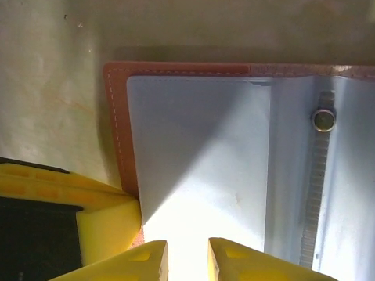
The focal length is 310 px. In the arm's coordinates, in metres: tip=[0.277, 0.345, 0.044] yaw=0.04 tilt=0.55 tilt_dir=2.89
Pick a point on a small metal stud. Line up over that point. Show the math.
Small metal stud: pixel (323, 119)
Spot straight below the gripper: (219, 217)
Offset right in the image ≈ 0.032 m
Offset up in the image ≈ 0.039 m
Image right, in the arm's axes = (cos(yaw), sin(yaw)) = (cos(0.04), sin(0.04)) = (0.999, 0.040)
Image up, in the arm's axes = (-sin(yaw), cos(yaw)) = (-0.040, 0.999)
Move = offset right × image right + offset up × image up = 0.032 × (0.999, 0.040) + 0.039 × (-0.040, 0.999) = (0.030, 0.040) m
New position = tip + move = (0.277, 0.345) + (0.030, 0.040) = (0.307, 0.385) m
Length of the move = √(0.030² + 0.040²) = 0.050 m
Lined up before the move (within 0.02 m)? 0.050 ≥ 0.02, so no
